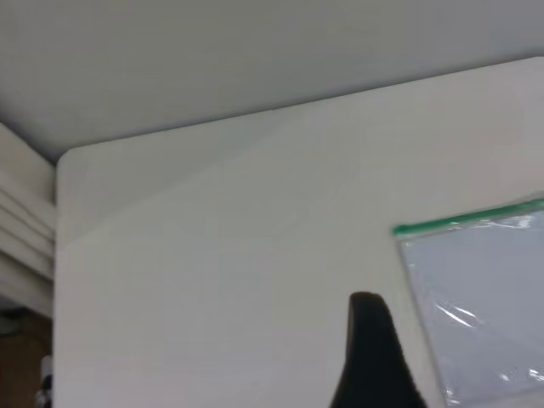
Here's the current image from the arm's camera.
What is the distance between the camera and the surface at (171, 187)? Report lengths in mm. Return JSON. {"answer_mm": 775}
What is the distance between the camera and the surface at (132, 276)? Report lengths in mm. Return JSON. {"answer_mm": 728}
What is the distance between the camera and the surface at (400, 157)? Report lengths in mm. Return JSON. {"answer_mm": 754}
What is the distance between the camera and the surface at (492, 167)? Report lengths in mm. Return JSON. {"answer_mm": 731}
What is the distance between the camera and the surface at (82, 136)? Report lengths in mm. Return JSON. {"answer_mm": 804}
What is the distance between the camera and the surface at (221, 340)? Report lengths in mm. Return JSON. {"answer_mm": 682}
